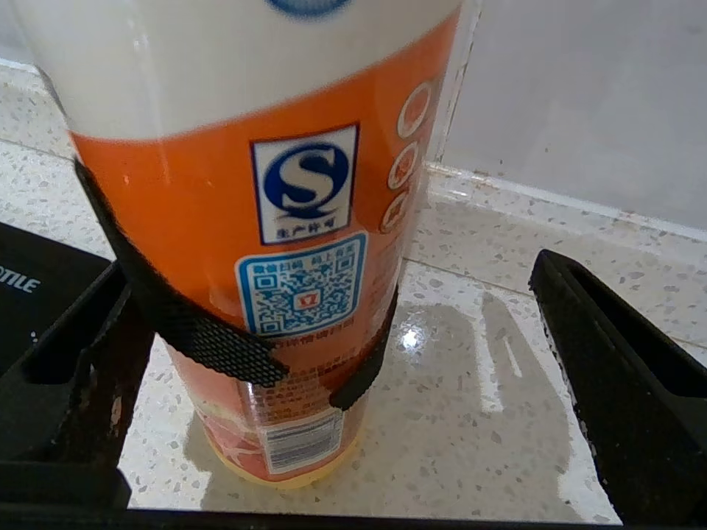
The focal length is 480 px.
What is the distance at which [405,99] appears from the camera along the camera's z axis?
0.058m

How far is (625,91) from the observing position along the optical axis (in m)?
0.185

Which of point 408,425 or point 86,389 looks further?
point 408,425

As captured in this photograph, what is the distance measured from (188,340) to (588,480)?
0.136 metres

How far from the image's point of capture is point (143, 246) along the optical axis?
66 mm

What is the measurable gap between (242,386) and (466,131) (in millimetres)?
161

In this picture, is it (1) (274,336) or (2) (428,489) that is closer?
(1) (274,336)

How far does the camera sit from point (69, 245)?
0.194 m

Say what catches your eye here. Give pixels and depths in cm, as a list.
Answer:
- detergent bottle (250, 220): 6.0 cm

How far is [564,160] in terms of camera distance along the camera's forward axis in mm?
205

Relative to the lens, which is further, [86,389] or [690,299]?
[690,299]

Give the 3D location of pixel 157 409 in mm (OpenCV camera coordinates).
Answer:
(-64, 47, 150)

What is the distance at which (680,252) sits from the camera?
0.648 ft

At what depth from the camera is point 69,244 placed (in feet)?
0.646

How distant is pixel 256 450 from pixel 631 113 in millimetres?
180

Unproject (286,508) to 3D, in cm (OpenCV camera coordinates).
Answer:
(-2.0, 7.3, 14.0)

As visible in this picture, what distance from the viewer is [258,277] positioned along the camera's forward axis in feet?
0.219

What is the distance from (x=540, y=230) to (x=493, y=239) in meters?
0.019
